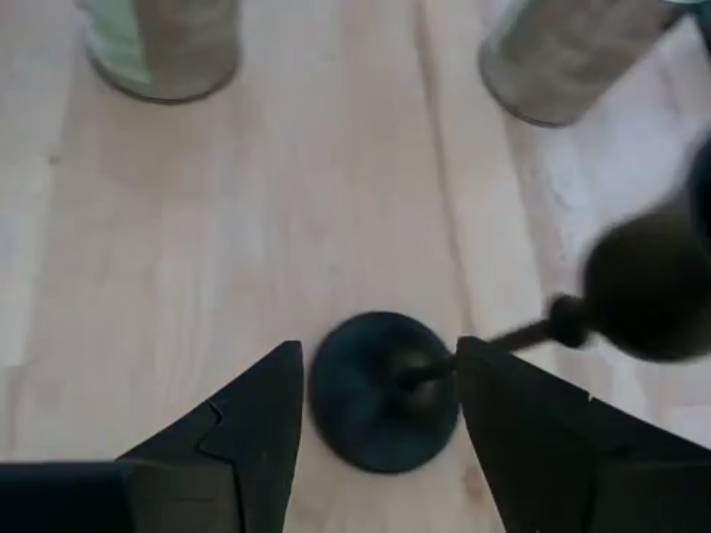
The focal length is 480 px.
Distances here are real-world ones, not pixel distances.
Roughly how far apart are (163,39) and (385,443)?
0.619ft

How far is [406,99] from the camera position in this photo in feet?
0.936

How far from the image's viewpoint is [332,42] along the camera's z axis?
28.7 cm

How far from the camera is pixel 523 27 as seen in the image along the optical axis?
0.823 feet

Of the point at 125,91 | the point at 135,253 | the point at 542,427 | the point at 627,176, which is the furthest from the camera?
the point at 627,176

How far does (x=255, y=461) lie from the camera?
65mm

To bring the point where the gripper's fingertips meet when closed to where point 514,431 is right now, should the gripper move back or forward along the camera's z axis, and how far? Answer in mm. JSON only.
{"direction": "back", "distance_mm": 30}

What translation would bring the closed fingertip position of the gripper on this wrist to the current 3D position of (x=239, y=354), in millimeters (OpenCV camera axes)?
(-55, 18, 96)

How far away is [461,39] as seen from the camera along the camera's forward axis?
31.8 centimetres

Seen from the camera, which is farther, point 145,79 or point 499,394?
point 145,79

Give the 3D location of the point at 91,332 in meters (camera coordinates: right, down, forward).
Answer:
(-0.110, 0.027, 0.192)

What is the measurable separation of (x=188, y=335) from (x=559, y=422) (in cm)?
16.8

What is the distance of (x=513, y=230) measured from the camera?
0.270 meters

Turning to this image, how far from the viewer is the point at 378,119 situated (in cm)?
27.4

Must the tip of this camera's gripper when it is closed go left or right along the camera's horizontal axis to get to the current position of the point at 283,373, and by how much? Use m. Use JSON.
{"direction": "left", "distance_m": 0.017}

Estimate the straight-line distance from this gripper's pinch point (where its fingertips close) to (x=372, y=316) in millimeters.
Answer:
111

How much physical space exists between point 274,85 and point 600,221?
20.5 centimetres

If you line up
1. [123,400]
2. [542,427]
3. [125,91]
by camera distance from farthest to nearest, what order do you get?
[125,91]
[123,400]
[542,427]

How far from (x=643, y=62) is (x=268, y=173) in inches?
11.78

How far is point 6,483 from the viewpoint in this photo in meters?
0.034

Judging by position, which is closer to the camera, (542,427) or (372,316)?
(542,427)

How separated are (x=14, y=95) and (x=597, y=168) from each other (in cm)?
32.7

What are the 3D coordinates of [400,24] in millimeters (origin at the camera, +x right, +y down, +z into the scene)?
(29, -155, 308)

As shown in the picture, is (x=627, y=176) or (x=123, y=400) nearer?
(x=123, y=400)

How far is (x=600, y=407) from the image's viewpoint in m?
0.072

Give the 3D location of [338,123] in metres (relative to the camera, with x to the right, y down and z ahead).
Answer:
(-0.010, -0.079, 0.266)

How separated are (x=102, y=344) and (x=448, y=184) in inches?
7.51
